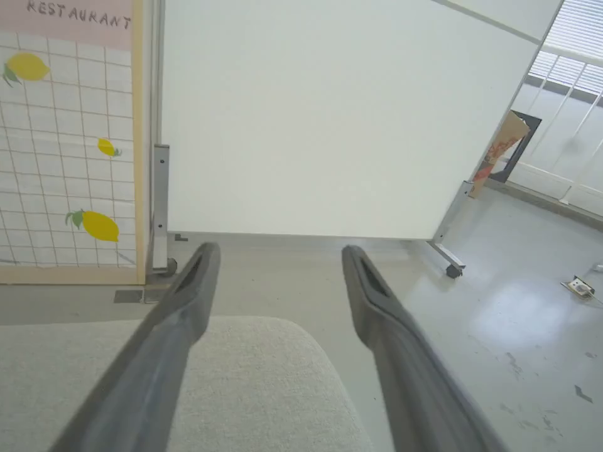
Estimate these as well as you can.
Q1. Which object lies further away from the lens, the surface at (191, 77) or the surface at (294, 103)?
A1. The surface at (294, 103)

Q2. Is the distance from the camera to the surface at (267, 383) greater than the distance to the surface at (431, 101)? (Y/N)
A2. N

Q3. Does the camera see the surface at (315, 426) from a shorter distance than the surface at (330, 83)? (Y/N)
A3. Y

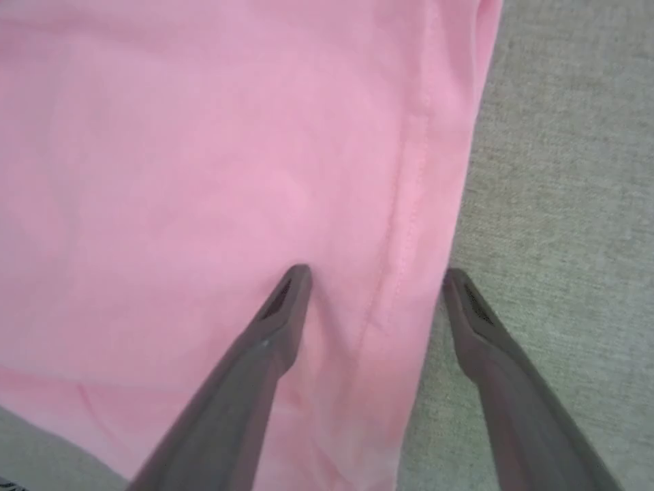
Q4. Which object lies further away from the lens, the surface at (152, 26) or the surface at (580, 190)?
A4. The surface at (152, 26)

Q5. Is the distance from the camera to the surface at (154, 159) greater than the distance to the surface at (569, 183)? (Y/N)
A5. Y

